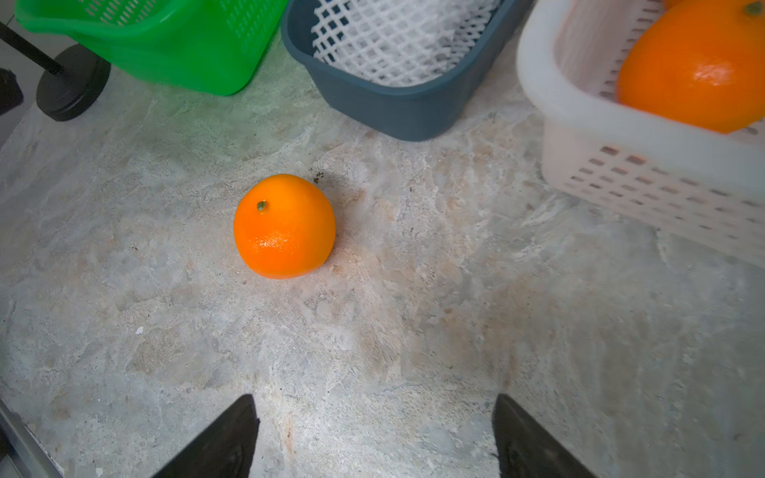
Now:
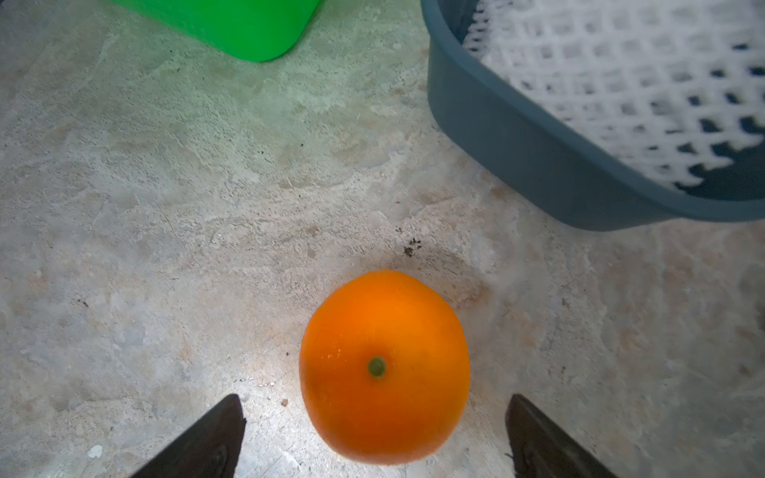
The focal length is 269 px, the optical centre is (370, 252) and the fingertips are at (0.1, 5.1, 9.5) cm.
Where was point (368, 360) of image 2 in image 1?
[258, 205]
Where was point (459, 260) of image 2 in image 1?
[346, 178]
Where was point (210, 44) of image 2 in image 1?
[204, 92]
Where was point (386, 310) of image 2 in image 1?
[269, 183]
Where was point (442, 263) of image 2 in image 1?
[336, 183]
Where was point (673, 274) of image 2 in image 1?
[480, 158]
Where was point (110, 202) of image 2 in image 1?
[150, 190]
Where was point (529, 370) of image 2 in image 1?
[390, 234]
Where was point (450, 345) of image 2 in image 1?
[309, 199]
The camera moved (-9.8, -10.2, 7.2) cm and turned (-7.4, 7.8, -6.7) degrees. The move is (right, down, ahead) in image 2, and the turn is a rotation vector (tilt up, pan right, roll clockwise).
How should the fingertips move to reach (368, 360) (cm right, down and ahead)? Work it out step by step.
Same point in image 1: (258, 205)
Lens distortion: small
Without the rotation = (258, 205) rotated by (7.4, -7.8, 6.7) degrees = (216, 147)
Parallax in y = 147 - 360 = -213 px
Pixels from centre = 147 - 252 = -105 px
Depth = (focal length * move down - pixels from centre * move ahead) / parallax = (269 * (-10.2) - (-105) * 7.2) / (-213) = (-2743.8 - (-756)) / (-213) = -1987.8 / (-213) = 9.3 cm
Right of the camera ~ -0.1 cm
Down from the camera ~ 3.5 cm
From the fingertips = (right, down, depth) - fingertips = (-0.1, 3.5, 9.3) - (0.1, 5.1, 9.5) = (-0.2, -1.6, -0.2) cm
Would the fingertips close on that exact spot? maybe
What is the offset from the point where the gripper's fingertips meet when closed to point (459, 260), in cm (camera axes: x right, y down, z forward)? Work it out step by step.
Same point in image 1: (346, 178)
Lens distortion: small
Without the rotation = (346, 178) rotated by (7.4, -7.8, 6.7) degrees = (318, 132)
Parallax in x = 318 - 459 = -141 px
Pixels from centre = 318 - 370 = -52 px
Depth = (focal length * move right - pixels from centre * move ahead) / parallax = (269 * (-9.8) - (-52) * 7.2) / (-141) = (-2636.2 - (-374.4)) / (-141) = -2261.8 / (-141) = 16.0 cm
Right of the camera = (x - centre x) * depth / focal length = (459 - 370) * 16.0 / 269 = 5.3 cm
Down from the camera = (y - centre y) * depth / focal length = (260 - 252) * 16.0 / 269 = 0.5 cm
From the fingertips = (right, down, depth) - fingertips = (5.3, 0.5, 16.0) - (0.1, 5.1, 9.5) = (5.2, -4.6, 6.5) cm
Would the fingertips close on that exact spot? no
